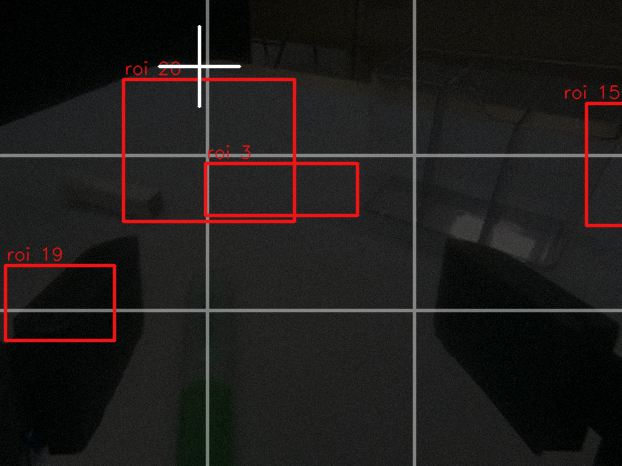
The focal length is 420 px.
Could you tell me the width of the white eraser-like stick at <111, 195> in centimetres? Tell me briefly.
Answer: Around 2.5cm across.
